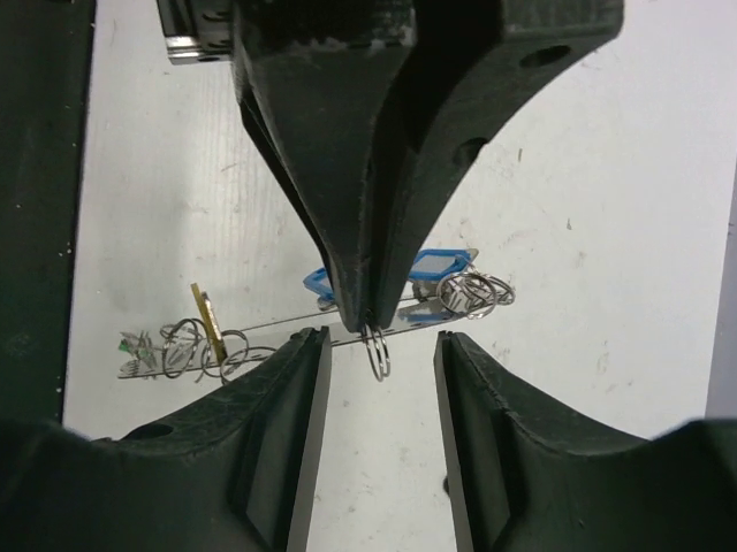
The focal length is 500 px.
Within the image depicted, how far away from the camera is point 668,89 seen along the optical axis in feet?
1.778

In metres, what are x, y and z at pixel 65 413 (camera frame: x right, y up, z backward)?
(-0.191, -0.087, -0.321)

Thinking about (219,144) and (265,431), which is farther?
(219,144)

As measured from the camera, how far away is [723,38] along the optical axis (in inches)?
22.75

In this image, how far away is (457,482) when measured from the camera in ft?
0.350

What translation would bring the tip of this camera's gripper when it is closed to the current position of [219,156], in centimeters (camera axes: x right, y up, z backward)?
(-10.6, 10.0, -19.8)

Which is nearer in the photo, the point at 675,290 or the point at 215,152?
the point at 215,152

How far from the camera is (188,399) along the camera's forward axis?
1.154 feet

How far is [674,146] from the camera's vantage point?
0.554 metres

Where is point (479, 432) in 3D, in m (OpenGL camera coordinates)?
(0.018, -0.026, -0.081)

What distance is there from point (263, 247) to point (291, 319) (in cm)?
5.8

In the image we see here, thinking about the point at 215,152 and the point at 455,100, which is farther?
the point at 215,152

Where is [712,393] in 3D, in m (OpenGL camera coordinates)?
(0.454, -0.156, -0.634)

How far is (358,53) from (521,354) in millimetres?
454

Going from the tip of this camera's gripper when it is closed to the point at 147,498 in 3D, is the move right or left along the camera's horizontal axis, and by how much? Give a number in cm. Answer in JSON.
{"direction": "left", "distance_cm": 2.4}

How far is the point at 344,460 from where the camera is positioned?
0.407 metres

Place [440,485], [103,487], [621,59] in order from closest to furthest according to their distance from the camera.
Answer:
[103,487]
[440,485]
[621,59]

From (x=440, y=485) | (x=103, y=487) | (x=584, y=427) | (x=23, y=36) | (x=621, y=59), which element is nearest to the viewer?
(x=103, y=487)

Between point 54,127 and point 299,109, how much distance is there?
29.8 cm

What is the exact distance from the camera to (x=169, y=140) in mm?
334

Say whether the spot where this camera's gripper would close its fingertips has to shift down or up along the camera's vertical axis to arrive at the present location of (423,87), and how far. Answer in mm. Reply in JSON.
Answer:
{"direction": "up", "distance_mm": 51}

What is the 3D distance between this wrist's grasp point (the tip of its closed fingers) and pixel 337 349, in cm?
25.2

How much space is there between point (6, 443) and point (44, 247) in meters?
0.325

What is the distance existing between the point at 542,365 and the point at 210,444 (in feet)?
1.566

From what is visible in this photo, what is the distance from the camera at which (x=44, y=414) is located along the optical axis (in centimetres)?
31.5

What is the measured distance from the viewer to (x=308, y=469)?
0.374 feet
